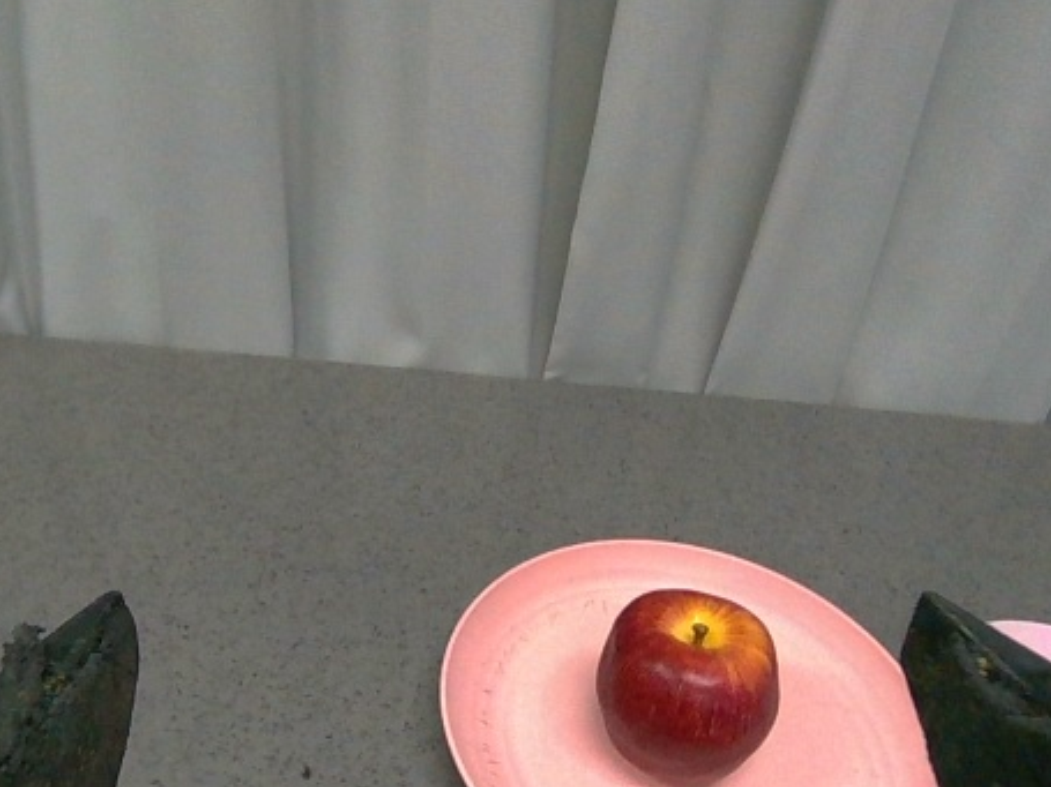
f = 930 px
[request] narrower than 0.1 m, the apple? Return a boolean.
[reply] true
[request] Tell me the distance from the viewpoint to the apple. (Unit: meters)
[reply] 0.373 m
